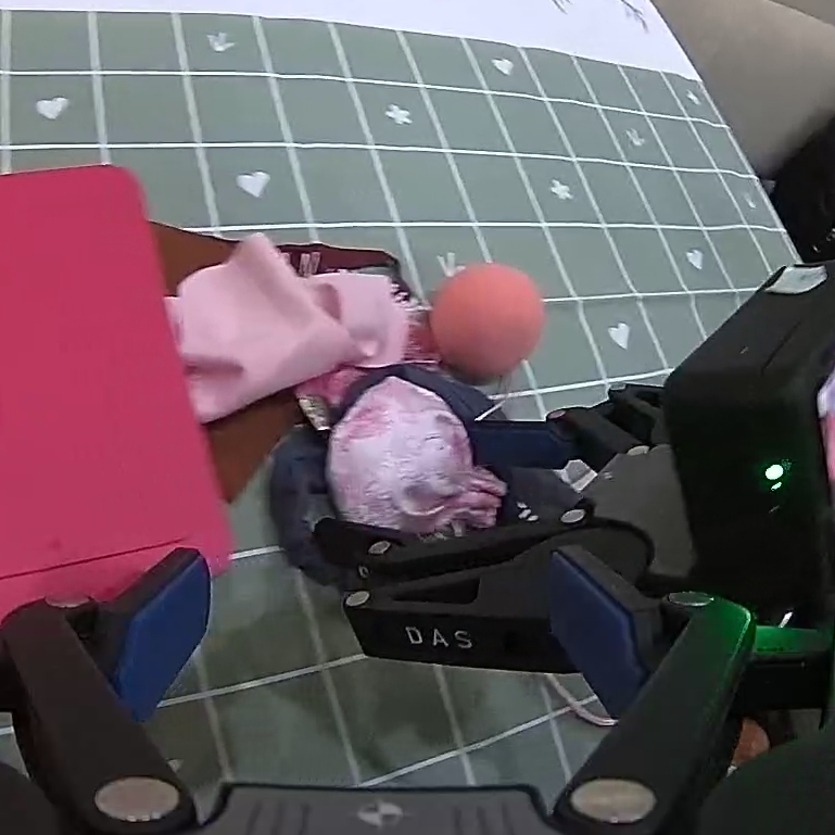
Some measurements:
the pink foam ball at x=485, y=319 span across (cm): 5.0
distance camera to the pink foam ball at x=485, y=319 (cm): 34.8
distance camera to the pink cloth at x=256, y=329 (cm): 31.0
